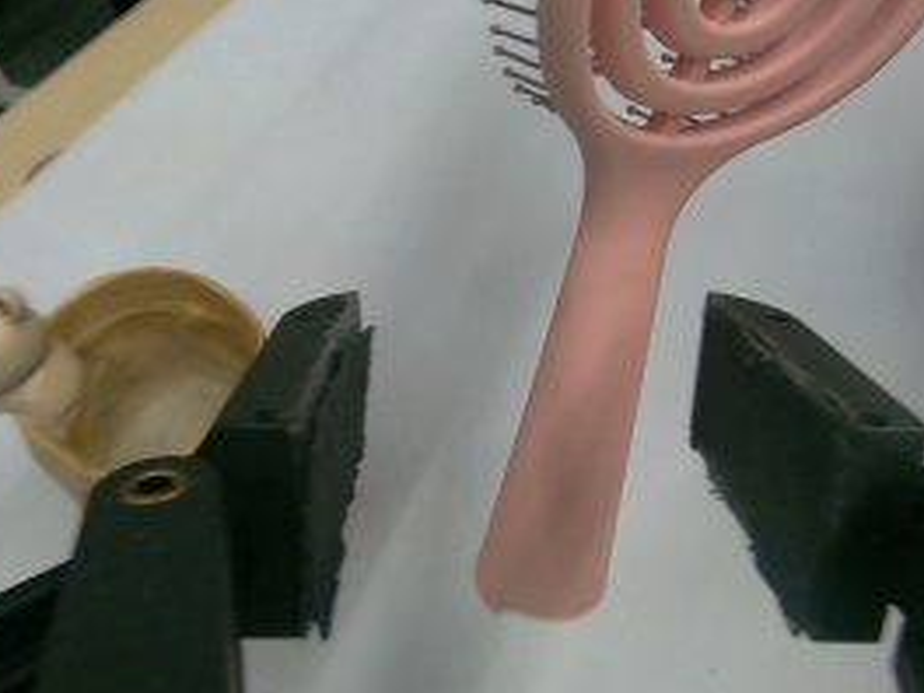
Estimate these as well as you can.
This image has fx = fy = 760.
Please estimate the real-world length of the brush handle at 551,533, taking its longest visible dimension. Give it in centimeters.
8.1
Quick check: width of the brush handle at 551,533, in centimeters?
1.8
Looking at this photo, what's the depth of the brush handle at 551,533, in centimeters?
13.5
